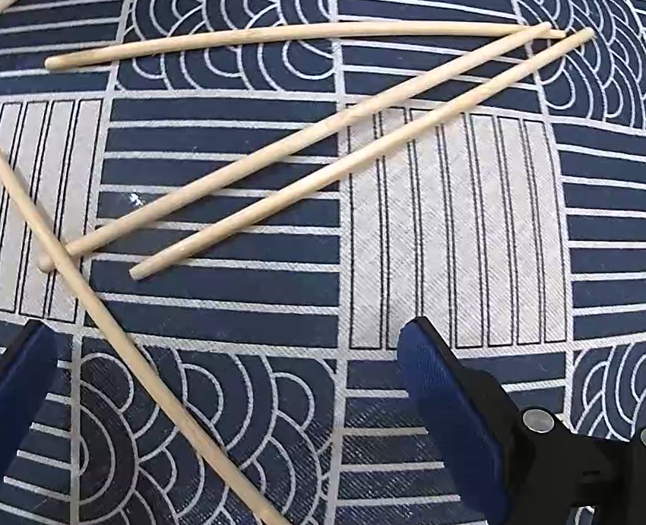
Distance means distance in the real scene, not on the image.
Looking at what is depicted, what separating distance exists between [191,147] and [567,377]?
0.449 ft

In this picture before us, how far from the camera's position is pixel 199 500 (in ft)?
0.38

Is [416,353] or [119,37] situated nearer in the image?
[416,353]

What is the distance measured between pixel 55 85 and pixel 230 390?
0.372 feet

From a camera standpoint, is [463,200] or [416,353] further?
[463,200]

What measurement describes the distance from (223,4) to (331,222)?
0.276 feet

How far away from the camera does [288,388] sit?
123mm

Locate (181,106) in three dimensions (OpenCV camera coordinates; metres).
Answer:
(-0.042, -0.047, 0.132)

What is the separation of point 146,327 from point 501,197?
11.1cm

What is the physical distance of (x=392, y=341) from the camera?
12.8cm

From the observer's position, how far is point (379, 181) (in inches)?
5.28

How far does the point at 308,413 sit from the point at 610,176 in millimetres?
129

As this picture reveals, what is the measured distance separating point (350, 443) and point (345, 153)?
82 mm

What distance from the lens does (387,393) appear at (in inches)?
4.93

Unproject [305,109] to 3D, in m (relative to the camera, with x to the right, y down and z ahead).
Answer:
(-0.004, -0.046, 0.136)

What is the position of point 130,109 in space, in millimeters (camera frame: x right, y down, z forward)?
(-59, -47, 130)

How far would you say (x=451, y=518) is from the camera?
12.1 cm

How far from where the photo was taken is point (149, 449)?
0.12 meters

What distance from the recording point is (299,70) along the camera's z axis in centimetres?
13.8

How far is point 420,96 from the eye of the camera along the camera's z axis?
0.459 feet

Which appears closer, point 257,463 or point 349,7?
point 257,463
